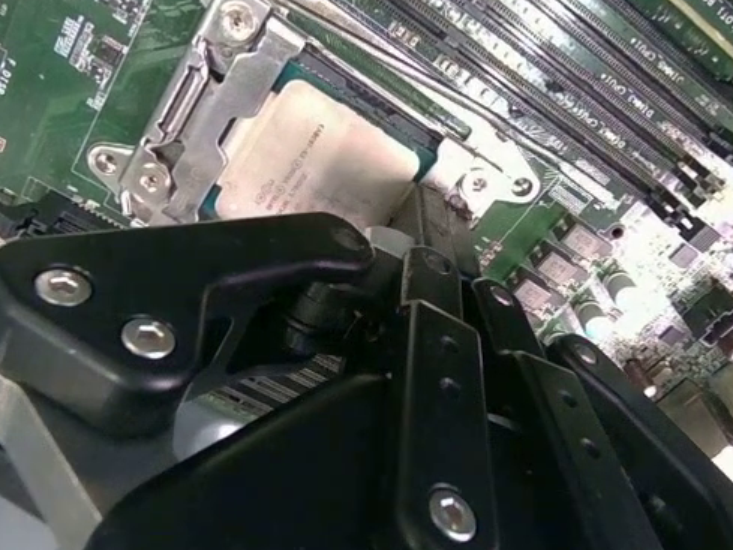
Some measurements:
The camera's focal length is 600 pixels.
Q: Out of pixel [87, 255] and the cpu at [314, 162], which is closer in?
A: pixel [87, 255]
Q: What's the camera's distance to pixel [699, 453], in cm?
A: Estimated at 10.1 centimetres.
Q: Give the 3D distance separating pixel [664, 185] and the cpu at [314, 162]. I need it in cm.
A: Straight line: 9.3 centimetres.
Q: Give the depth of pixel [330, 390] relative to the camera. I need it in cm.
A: Close to 8.3 centimetres.
